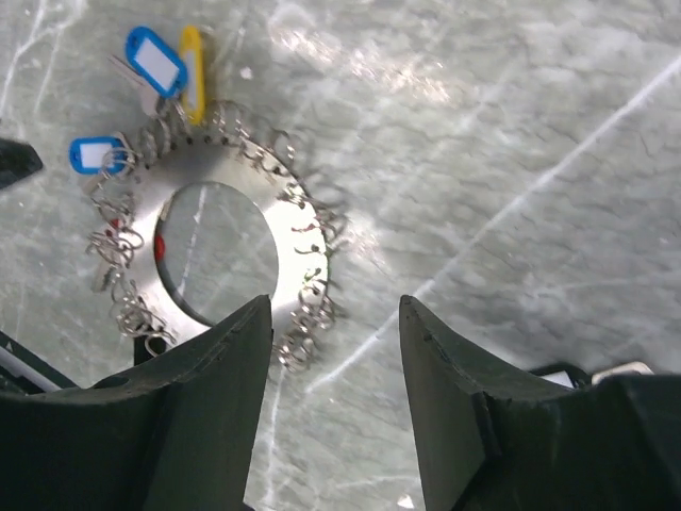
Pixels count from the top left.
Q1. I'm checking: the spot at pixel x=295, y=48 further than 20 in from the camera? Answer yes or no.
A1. no

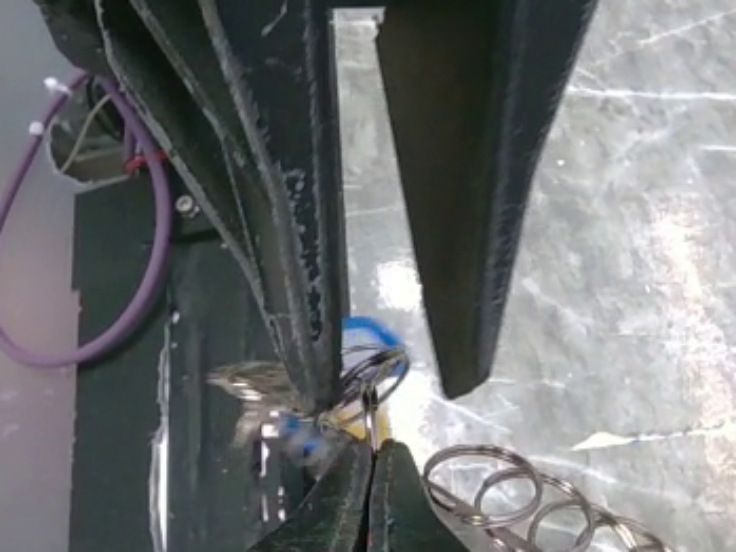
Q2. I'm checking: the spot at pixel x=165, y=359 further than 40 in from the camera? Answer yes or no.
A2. no

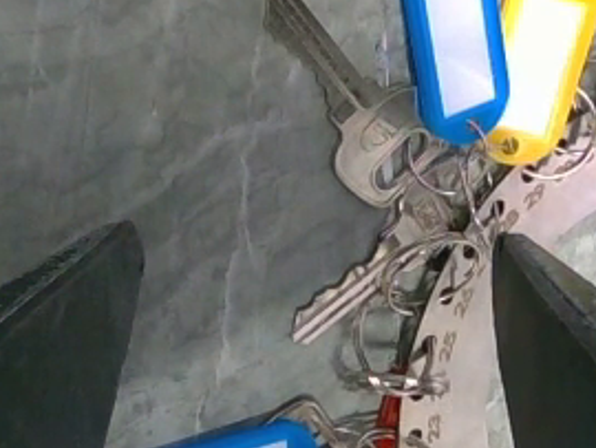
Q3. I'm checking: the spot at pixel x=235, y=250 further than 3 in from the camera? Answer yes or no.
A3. yes

